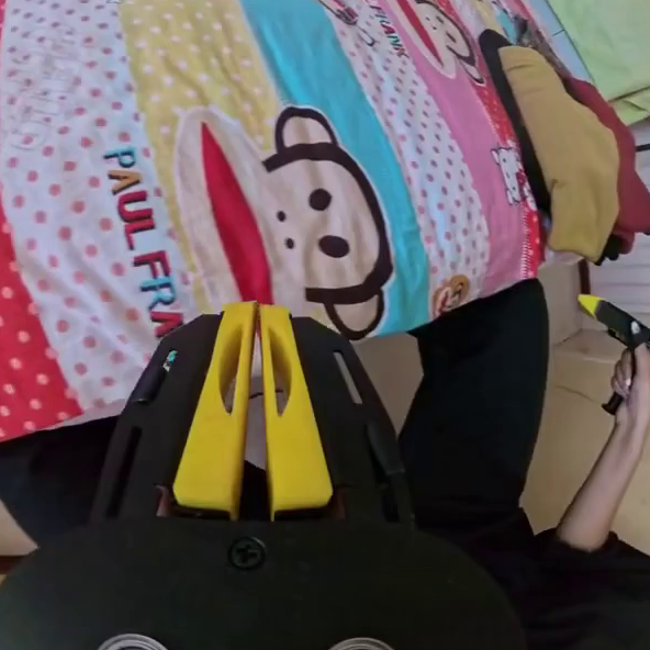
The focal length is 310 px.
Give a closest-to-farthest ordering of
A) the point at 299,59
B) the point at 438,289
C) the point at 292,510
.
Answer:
the point at 292,510, the point at 299,59, the point at 438,289

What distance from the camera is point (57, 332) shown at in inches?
5.82

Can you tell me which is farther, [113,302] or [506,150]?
[506,150]

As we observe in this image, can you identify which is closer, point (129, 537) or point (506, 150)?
point (129, 537)

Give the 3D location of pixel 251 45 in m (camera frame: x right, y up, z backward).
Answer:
(-0.050, 0.241, -0.196)

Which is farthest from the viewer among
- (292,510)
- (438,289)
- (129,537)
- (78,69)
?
(438,289)

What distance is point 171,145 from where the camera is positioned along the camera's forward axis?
17.3cm

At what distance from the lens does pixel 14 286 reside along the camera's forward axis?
0.419 feet

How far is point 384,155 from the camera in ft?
0.858

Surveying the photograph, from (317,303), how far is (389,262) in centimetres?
7.7

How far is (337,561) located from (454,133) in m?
0.401

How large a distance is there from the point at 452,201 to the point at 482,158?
0.102 metres

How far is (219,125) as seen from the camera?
18.9 centimetres

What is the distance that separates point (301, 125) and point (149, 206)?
0.139 meters

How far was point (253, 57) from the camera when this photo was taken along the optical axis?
0.650 ft

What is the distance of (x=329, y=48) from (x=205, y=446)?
342 mm

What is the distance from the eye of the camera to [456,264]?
310 millimetres

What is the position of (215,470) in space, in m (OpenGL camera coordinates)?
(-0.024, -0.034, -0.064)

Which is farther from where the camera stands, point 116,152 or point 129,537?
point 116,152

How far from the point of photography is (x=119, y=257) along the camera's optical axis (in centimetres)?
16.4

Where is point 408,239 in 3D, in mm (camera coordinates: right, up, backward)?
(79, 77, -277)

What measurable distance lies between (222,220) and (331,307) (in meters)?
0.110

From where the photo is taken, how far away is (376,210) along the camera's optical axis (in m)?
0.258
